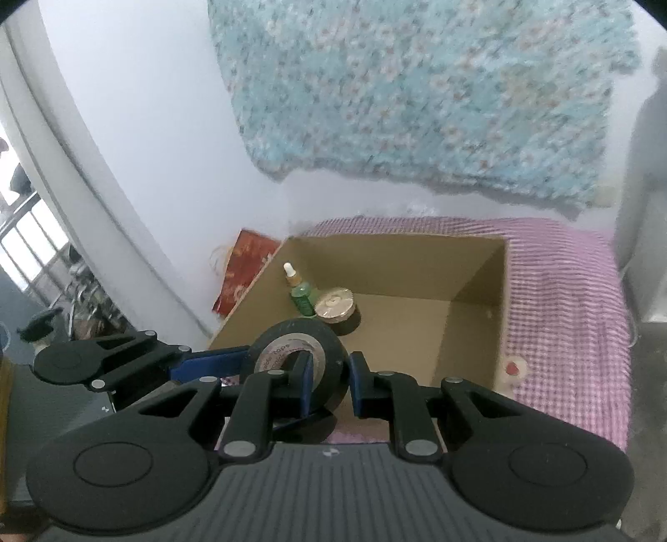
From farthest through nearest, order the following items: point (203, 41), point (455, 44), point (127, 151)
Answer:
point (203, 41)
point (127, 151)
point (455, 44)

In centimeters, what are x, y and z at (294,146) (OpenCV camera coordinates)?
(-13.6, -50.6, 105.1)

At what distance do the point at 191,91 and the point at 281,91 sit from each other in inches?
12.12

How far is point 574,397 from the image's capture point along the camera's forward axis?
0.244 meters

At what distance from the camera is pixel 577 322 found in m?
0.298

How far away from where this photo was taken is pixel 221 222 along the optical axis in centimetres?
100.8

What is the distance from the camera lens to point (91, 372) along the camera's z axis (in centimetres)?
11.2

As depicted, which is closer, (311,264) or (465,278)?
(465,278)

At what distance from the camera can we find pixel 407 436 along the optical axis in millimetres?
62

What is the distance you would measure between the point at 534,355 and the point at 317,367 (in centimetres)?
29.8

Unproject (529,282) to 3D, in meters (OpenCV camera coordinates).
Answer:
(0.277, -0.003, 0.371)

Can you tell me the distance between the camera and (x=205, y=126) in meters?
0.889

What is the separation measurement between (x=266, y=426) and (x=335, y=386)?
65 millimetres

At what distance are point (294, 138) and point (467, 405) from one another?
1114mm

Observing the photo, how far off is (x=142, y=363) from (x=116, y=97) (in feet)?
2.902

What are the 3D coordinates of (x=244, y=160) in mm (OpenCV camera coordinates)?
(-325, -465, 1067)

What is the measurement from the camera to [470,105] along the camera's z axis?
2.242 feet

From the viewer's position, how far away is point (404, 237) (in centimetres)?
36.3

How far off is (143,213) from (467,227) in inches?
32.27

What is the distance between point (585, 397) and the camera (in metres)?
0.236

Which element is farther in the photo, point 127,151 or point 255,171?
point 255,171

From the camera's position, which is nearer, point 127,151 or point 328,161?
point 127,151

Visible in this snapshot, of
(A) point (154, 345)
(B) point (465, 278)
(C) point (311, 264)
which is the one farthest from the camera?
(C) point (311, 264)
